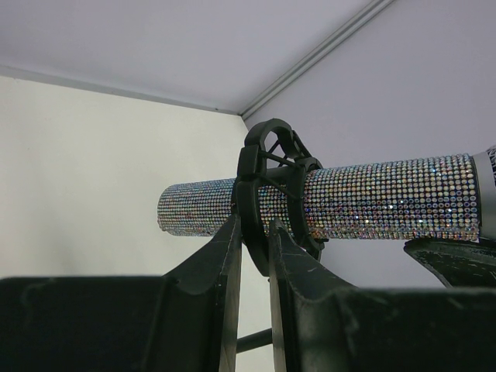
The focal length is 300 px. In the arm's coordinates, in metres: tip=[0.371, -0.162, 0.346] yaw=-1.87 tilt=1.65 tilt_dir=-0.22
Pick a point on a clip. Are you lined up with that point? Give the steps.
Clip: pixel (249, 209)
Going straight down, the gripper lands at: (253, 225)
Offset right in the image ≈ -0.006 m
Offset up in the image ≈ 0.003 m
Image right, in the arm's axes = (cos(yaw), sin(yaw)) = (cos(-1.87), sin(-1.87)) = (-0.295, -0.956)
Image up, in the arm's axes = (-sin(yaw), cos(yaw)) = (0.956, -0.295)
Move = offset right × image right + offset up × image up = -0.006 × (-0.295, -0.956) + 0.003 × (0.956, -0.295) = (0.005, 0.005) m
Goal = tip + move = (0.371, -0.162) + (0.005, 0.005) = (0.376, -0.157) m
Distance to move = √(0.005² + 0.005²) = 0.007 m
Lined up (within 0.02 m)? 0.007 < 0.02, so yes
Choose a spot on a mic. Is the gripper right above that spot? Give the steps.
Mic: pixel (371, 198)
Going straight down, the gripper lands at: (253, 225)
Offset right in the image ≈ 0.032 m
Offset up in the image ≈ 0.006 m
Image right, in the arm's axes = (cos(yaw), sin(yaw)) = (cos(-1.87), sin(-1.87)) = (-0.295, -0.956)
Image up, in the arm's axes = (-sin(yaw), cos(yaw)) = (0.956, -0.295)
Move = offset right × image right + offset up × image up = 0.032 × (-0.295, -0.956) + 0.006 × (0.956, -0.295) = (-0.004, -0.032) m
Goal = tip + move = (0.371, -0.162) + (-0.004, -0.032) = (0.367, -0.194) m
Distance to move = √((-0.004)² + (-0.032)²) = 0.032 m
Lined up (within 0.02 m)? 0.032 ≥ 0.02, so no
